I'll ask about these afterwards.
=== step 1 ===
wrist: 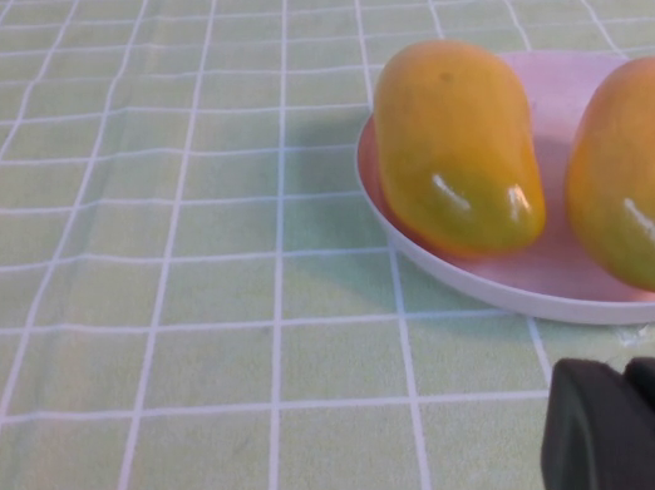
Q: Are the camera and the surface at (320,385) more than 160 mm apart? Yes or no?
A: Yes.
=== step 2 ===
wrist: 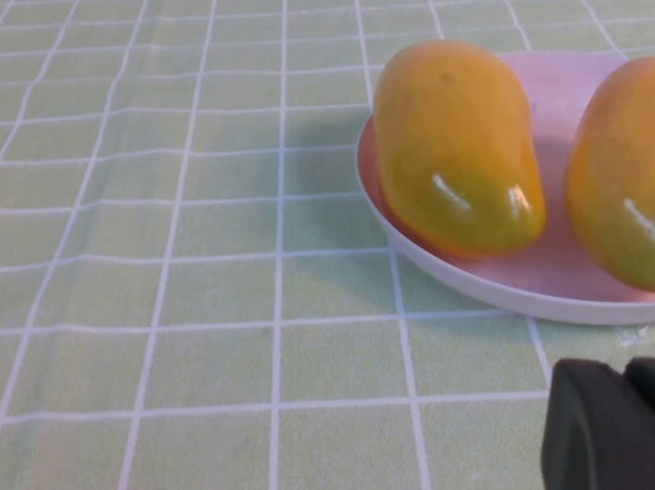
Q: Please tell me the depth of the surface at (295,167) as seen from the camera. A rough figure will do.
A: 369 mm.
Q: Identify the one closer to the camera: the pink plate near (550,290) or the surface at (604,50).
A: The pink plate near (550,290).
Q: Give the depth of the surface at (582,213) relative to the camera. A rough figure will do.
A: 288 mm.
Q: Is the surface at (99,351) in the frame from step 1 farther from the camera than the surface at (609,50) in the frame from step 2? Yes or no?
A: No.
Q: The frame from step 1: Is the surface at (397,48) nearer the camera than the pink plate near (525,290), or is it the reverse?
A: The pink plate near (525,290).
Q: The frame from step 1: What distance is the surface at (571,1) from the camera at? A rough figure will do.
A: 494 mm.
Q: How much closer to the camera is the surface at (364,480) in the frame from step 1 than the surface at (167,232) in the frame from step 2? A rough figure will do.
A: 97 mm.
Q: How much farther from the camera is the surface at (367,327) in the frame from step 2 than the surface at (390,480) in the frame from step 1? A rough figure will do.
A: 49 mm.
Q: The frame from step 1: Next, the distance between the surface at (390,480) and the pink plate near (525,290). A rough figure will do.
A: 98 mm.
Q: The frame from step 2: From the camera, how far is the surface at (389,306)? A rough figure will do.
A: 294 mm.
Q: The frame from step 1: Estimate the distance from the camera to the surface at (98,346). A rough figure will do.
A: 286 mm.
